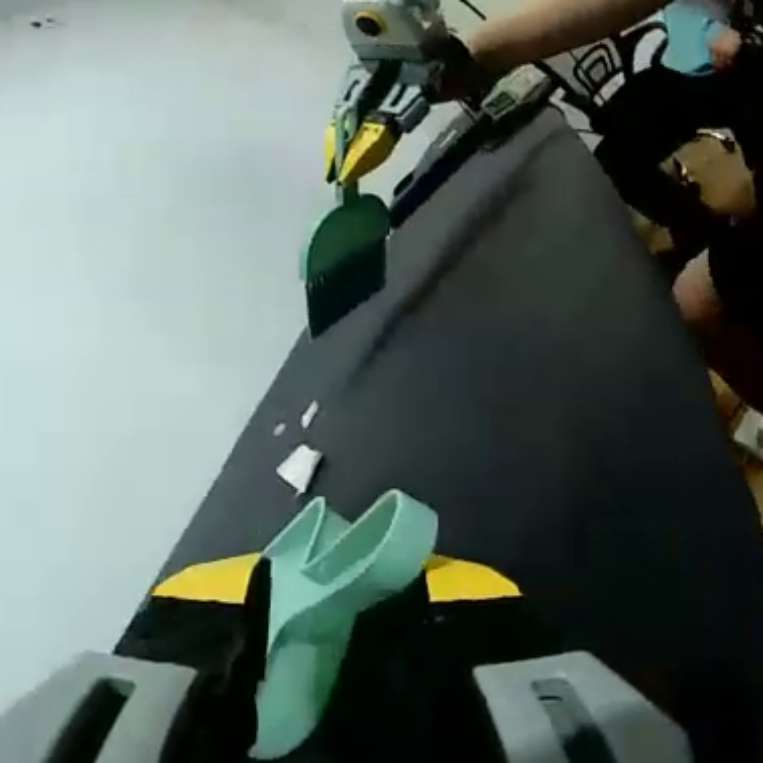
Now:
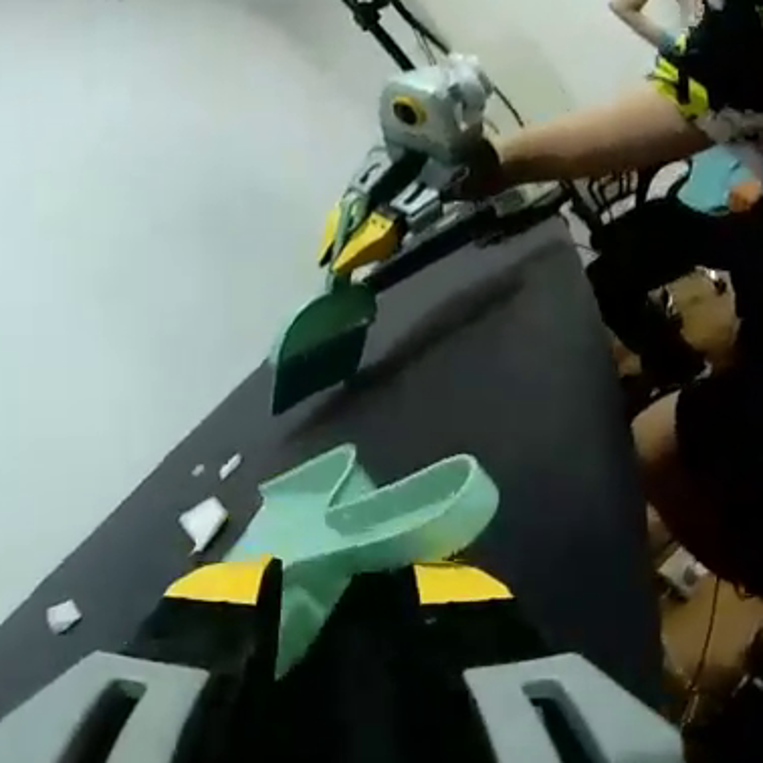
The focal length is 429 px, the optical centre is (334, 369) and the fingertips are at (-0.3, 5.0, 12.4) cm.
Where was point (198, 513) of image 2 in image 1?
[293, 461]
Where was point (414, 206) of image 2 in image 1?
[401, 106]
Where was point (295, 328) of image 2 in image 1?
[316, 244]
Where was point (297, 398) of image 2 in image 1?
[335, 319]
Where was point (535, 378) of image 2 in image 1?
[567, 259]
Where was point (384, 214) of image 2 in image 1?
[374, 120]
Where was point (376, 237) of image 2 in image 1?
[372, 141]
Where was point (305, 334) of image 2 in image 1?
[328, 249]
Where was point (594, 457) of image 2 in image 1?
[642, 339]
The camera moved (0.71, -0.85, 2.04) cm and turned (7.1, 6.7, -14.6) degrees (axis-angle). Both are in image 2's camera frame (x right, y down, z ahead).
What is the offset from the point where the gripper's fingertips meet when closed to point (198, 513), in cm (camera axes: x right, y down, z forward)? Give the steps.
In image 1: (293, 461)
Lens distortion: too large to triangulate
Depth: about 31.3 cm
Right of the camera: about -10.7 cm
Down from the camera: about 11.4 cm
Offset = (right, down, depth) - fingertips = (-10.7, 11.4, 31.3) - (-0.3, 5.0, 12.4) = (-10.4, 6.4, 18.9) cm
Between the fingers? no
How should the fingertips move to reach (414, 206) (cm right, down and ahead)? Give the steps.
In image 1: (401, 106)
Lens distortion: too large to triangulate
Depth: about 30.3 cm
Right of the camera: about 6.1 cm
Down from the camera: about -12.3 cm
Offset = (right, down, depth) - fingertips = (6.1, -12.3, 30.3) - (-0.3, 5.0, 12.4) = (6.4, -17.3, 17.9) cm
Between the fingers? no
